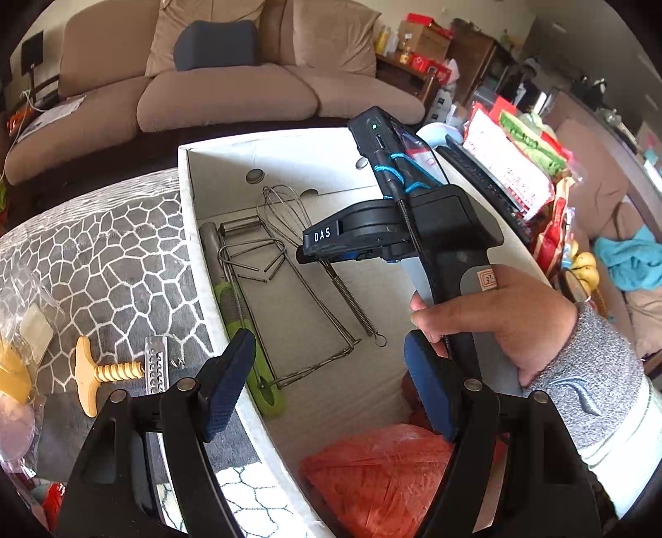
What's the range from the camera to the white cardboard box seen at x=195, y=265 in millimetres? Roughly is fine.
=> About 133 millimeters.
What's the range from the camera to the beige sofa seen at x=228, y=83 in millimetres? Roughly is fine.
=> About 640 millimeters.
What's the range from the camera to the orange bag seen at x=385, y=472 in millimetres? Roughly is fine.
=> About 100 millimeters.
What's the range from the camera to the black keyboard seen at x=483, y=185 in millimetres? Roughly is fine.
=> About 282 millimeters.
